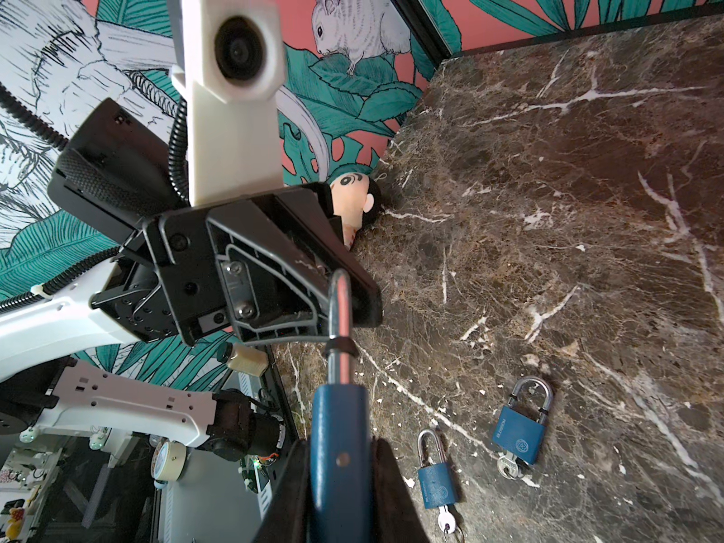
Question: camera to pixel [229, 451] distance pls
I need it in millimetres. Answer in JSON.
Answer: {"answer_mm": 438}

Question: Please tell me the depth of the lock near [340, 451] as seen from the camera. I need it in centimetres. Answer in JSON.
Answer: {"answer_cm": 7}

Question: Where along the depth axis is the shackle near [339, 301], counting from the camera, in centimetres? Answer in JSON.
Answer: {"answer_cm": 9}

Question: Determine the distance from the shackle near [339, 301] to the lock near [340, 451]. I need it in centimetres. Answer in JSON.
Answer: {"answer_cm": 4}

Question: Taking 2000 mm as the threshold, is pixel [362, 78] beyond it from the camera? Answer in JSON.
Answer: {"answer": false}

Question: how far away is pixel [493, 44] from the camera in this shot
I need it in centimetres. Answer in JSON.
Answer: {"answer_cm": 61}

